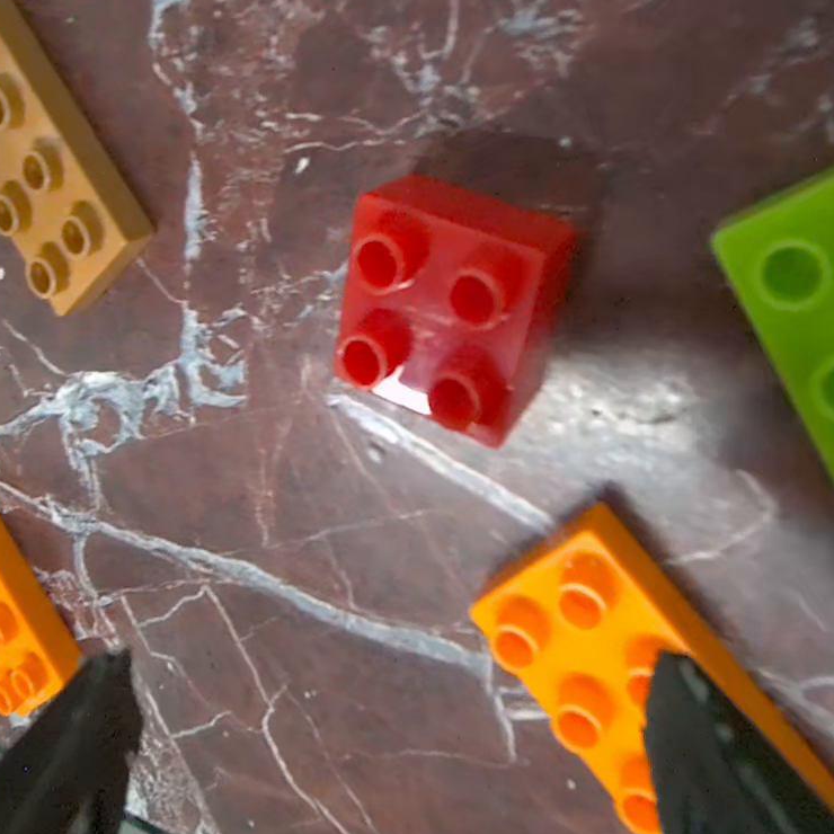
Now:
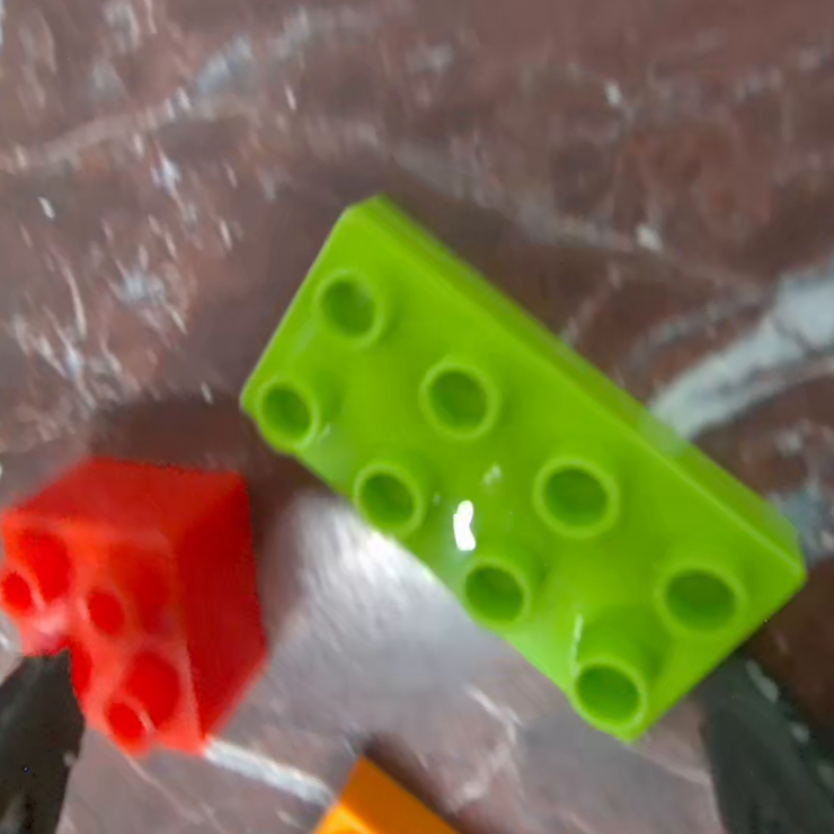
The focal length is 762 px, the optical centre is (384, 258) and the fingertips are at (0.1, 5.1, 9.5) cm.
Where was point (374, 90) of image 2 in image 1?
out of view
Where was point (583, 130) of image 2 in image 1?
out of view
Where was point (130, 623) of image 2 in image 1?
[496, 315]
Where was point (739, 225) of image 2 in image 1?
out of view
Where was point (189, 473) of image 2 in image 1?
[527, 211]
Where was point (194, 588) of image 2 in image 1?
[537, 308]
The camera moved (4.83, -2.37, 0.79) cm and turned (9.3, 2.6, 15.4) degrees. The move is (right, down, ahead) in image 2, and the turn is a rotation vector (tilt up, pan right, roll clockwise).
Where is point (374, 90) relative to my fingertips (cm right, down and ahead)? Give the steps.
Match in image 1: out of view, so can't triangulate
Depth by eye ≈ 9.8 cm
Right of the camera ≈ -0.1 cm
Down from the camera ≈ -2.0 cm
Offset = (right, down, depth) − fingertips = (-0.1, -2.0, 9.8) − (0.1, 5.1, 9.5) = (-0.2, -7.1, 0.3) cm
Is that point where the fingertips would close? no
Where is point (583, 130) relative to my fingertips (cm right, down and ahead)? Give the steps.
Match in image 1: out of view, so can't triangulate
Depth by eye ≈ 9.0 cm
Right of the camera = (x − centre x) × depth / focal length = (583 − 384) × 9.0 / 762 = 2.4 cm
Down from the camera = (y − centre y) × depth / focal length = (130 − 258) × 9.0 / 762 = -1.5 cm
Offset = (right, down, depth) − fingertips = (2.4, -1.5, 9.0) − (0.1, 5.1, 9.5) = (2.3, -6.6, -0.5) cm
Is that point where the fingertips would close? no
